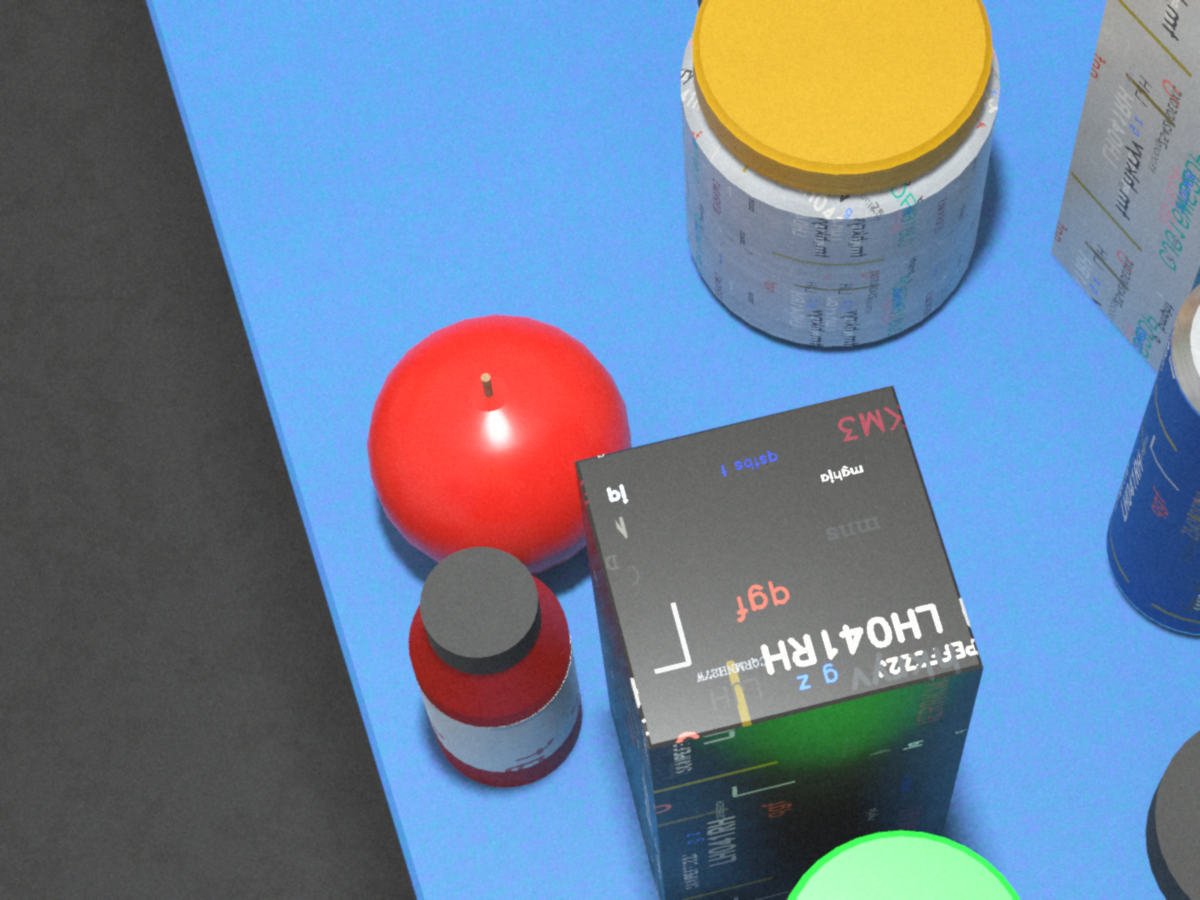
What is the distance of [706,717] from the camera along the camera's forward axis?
0.562 m

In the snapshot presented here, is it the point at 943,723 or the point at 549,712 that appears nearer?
the point at 943,723

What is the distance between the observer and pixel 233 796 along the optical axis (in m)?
1.623

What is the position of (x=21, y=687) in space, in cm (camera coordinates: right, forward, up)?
(-36.6, 166.0, -15.0)

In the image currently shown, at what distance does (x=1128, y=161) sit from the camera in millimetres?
716

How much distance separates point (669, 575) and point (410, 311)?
0.247 m

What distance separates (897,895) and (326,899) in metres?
1.022

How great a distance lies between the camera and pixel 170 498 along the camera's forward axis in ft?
5.605

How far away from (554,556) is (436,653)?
68 mm

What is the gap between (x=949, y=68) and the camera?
707 mm

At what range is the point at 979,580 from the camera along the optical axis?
756mm

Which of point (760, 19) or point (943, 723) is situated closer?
point (943, 723)

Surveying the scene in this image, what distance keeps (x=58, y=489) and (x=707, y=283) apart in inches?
39.49

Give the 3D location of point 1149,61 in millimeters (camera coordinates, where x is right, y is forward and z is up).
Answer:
(141, 673, 100)

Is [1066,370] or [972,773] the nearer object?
[972,773]

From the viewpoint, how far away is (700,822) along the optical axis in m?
0.618

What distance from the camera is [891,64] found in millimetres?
708

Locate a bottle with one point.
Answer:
(495, 668)
